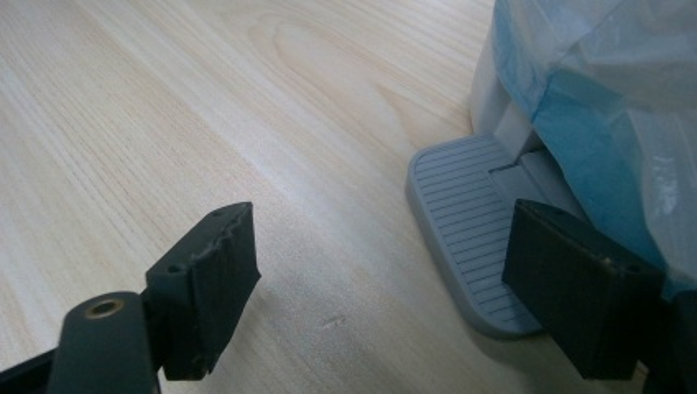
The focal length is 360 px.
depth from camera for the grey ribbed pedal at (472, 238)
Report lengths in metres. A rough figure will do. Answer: About 0.11 metres from the camera.
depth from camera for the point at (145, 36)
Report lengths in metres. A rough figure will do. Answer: About 0.18 metres from the camera.
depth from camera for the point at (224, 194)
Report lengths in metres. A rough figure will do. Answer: About 0.13 metres from the camera.
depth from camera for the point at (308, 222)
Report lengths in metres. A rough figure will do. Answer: About 0.13 metres from the camera.
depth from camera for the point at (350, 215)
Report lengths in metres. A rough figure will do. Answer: About 0.13 metres from the camera.
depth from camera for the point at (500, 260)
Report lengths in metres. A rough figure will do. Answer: About 0.11 metres from the camera.
